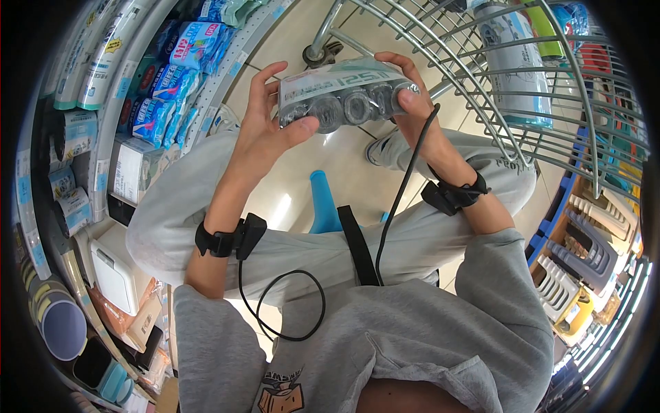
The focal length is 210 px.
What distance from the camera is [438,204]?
1.059ft

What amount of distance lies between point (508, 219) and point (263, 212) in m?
0.75

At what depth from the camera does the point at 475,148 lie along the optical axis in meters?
0.36

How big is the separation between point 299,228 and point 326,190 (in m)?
0.22

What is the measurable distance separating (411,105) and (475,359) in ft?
0.77

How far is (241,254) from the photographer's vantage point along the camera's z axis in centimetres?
29.3

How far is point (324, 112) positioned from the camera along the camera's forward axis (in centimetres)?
17.7

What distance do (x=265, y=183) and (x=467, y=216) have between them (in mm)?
640

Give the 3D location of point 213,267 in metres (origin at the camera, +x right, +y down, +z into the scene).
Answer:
(-0.160, 0.077, 0.239)

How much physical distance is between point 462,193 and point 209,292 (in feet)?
1.28

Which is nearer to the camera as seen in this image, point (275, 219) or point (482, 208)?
point (482, 208)

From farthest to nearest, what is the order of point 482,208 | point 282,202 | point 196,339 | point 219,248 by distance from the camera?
point 282,202 > point 482,208 > point 219,248 > point 196,339

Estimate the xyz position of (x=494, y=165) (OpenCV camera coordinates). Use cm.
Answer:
(29.8, -8.1, 30.9)

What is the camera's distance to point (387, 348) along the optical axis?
0.19 m

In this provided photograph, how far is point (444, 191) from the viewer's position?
30.6cm

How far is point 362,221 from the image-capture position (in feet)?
2.71

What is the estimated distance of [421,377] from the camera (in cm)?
13.0

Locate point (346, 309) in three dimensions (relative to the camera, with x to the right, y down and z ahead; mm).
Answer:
(15, 139, 270)

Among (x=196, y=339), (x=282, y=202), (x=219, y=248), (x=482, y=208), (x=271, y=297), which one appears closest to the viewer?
(x=196, y=339)

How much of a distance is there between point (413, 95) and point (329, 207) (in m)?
0.44

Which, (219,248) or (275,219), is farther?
(275,219)

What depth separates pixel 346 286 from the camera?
37.9 cm
